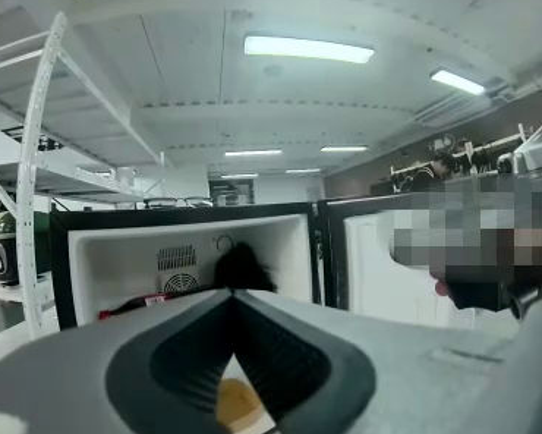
Judge whether pixel x=169, y=120 lies more than 2 meters away from the camera. Yes or no?

yes

At what distance from the camera does pixel x=166, y=13 appear? I need it in meters. Leave out the unit.

1.19

Going by depth from the camera, is pixel x=40, y=249 the nearer one relative to pixel x=227, y=163? Yes or no?

yes

Pixel x=248, y=91 — depth? I need it in meters. Leave out the unit.

2.68

Pixel x=192, y=103 and pixel x=284, y=113: how much farther off is the second one? I need it in meters. Leave out the unit.

0.59

Q: distance between pixel x=227, y=163 and pixel x=284, y=113? I need it in meters. Leave out the unit.

1.70

Estimate the true distance between pixel x=192, y=103 and pixel x=248, y=91. I need it in meters. Leave out the unit.

0.84

